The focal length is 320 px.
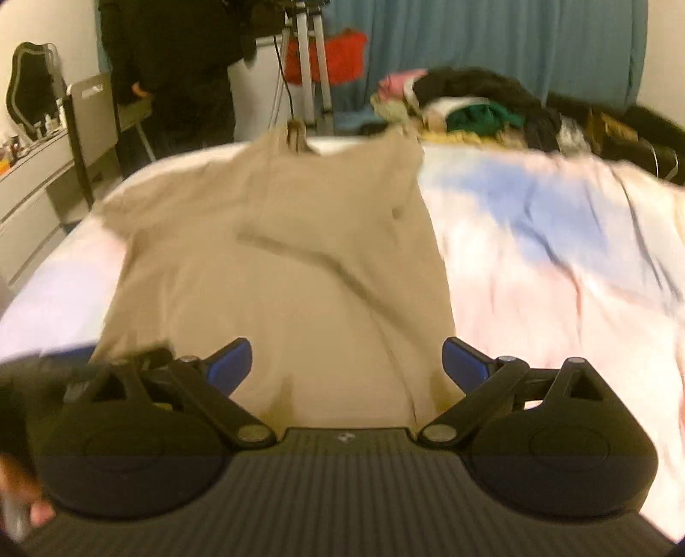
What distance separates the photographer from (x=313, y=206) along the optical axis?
0.390 metres

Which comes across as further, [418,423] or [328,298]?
[328,298]

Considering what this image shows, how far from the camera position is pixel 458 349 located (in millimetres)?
112

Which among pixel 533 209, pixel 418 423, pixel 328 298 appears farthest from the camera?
pixel 533 209

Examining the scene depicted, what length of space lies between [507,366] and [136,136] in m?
2.104

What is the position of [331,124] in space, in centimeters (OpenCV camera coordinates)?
(-6.4, -58.1, 119.2)

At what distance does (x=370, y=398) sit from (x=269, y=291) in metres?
0.144

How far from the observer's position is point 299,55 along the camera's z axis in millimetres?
871

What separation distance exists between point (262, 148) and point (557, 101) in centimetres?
157.8

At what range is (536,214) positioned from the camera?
15.43 inches

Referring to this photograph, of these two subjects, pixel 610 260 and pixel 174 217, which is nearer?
pixel 610 260

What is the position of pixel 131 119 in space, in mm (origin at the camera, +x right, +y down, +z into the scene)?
(-1161, -807, 1291)

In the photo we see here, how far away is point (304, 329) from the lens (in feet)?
0.887

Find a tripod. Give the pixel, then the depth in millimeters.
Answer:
[306,64], 881 millimeters

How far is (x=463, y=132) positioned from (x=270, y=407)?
1096mm

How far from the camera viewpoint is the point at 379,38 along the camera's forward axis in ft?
3.994

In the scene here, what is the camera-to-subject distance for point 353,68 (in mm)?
1019

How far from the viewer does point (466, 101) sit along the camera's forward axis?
977 millimetres
